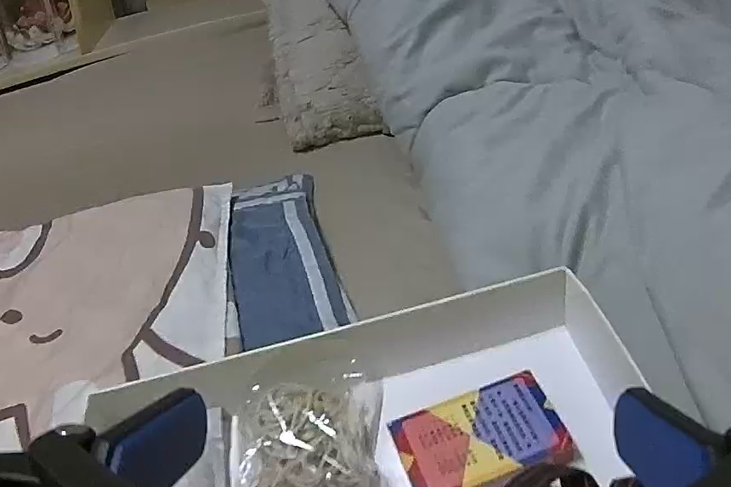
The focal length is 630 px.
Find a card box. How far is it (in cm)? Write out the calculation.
Position in the image: (479, 438)
Endpoints: (405, 474), (552, 410)
Size in the image = √((552 - 405)² + (474 - 410)²) = 160 px
True size ≈ 8.6 cm
Depth = focal length · true size / size in the image = 630 · 8.6 / 160 = 33.9 cm
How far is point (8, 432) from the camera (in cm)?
38.2
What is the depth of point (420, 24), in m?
0.594
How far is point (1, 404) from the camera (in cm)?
40.1
